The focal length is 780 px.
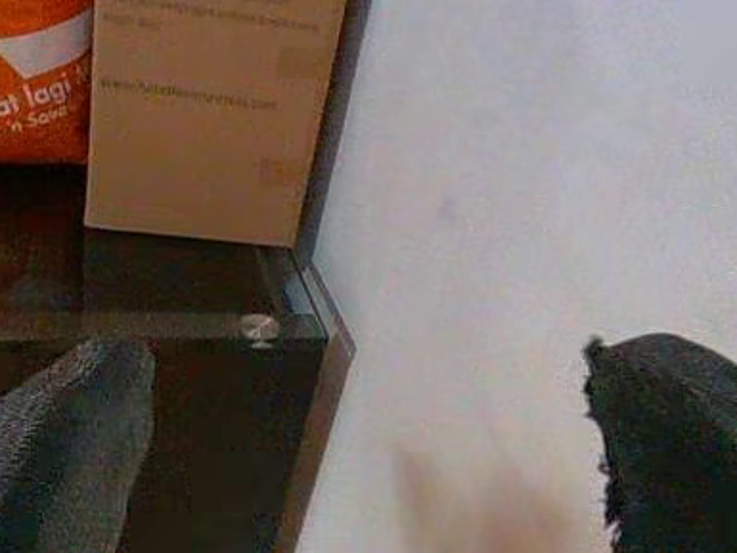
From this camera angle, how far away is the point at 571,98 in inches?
13.70

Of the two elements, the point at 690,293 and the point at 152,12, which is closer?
the point at 690,293

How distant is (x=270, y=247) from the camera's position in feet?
2.032

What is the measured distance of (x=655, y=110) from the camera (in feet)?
0.994

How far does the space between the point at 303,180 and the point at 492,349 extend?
9.64 inches

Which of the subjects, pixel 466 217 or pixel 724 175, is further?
pixel 466 217

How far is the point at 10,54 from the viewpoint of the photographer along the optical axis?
1.788ft

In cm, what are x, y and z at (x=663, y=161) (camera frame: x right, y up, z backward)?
(11.0, 4.3, -29.8)

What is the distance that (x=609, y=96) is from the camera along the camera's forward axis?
1.069ft

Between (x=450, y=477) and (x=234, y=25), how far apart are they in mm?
320

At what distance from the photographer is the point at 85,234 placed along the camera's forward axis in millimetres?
566

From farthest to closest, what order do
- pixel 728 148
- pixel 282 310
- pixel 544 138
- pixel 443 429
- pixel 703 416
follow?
pixel 282 310 → pixel 443 429 → pixel 544 138 → pixel 728 148 → pixel 703 416

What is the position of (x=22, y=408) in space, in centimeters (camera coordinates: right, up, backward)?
(-3.4, -1.3, -7.2)

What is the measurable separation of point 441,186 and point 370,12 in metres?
0.162

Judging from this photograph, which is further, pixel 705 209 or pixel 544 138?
pixel 544 138

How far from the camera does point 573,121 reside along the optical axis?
0.346 m

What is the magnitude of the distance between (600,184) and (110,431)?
282mm

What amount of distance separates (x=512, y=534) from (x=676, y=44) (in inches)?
9.06

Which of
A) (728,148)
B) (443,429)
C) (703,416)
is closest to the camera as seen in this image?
(703,416)

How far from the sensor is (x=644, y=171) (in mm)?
306

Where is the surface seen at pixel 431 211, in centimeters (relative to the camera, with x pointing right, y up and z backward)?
(3.6, 3.7, -45.7)

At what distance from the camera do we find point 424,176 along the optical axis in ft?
1.527

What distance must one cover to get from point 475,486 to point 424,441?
59 millimetres
